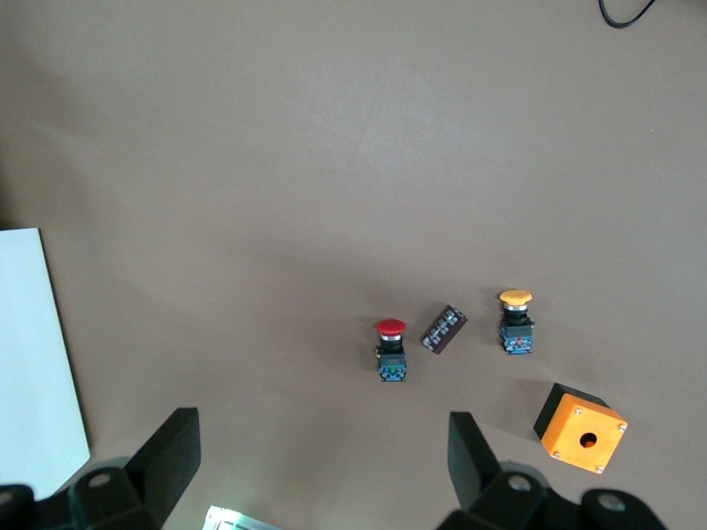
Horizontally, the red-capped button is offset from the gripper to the right.
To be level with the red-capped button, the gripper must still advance 15.1 inches.
